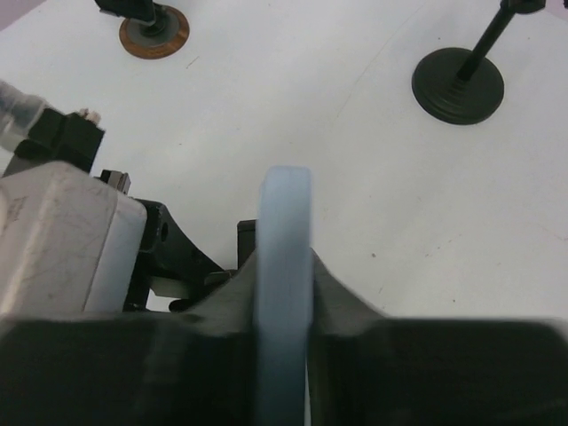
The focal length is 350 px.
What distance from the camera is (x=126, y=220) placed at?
8.4 cm

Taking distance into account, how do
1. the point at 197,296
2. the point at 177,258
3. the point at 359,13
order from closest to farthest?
the point at 177,258
the point at 197,296
the point at 359,13

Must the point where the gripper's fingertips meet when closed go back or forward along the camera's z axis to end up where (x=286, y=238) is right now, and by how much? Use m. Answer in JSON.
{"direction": "back", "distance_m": 0.057}

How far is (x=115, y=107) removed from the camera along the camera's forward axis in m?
0.429

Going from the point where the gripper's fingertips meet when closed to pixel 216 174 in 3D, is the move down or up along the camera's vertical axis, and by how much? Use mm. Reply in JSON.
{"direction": "up", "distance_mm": 64}

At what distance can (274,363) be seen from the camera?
84 mm

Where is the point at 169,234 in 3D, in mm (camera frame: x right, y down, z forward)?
(-50, 8, 144)

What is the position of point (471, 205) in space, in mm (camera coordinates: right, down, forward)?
(206, -11, 386)

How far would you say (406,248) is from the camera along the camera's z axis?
369 mm

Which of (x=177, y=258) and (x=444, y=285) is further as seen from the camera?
(x=444, y=285)

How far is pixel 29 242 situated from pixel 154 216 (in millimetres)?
69

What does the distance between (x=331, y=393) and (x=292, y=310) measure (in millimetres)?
28

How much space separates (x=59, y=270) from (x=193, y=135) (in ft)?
1.215

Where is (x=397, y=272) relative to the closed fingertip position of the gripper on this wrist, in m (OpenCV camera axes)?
(0.115, 0.042, 0.211)

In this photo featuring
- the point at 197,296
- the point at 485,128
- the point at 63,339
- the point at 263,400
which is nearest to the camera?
the point at 63,339

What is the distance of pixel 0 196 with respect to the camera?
7.0 centimetres

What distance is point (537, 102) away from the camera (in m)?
0.435

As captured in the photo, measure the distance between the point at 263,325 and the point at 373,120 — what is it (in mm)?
384

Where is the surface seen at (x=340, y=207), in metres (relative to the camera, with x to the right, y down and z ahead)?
(0.058, -0.009, 0.385)

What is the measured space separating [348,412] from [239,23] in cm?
52.3

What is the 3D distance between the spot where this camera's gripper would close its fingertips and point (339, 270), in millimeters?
222

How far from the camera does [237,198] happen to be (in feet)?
1.273

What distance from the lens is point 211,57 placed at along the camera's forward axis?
0.457 meters

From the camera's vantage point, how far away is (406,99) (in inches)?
17.12

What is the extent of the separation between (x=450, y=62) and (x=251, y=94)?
0.254 meters

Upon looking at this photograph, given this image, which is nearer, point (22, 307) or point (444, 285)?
point (22, 307)
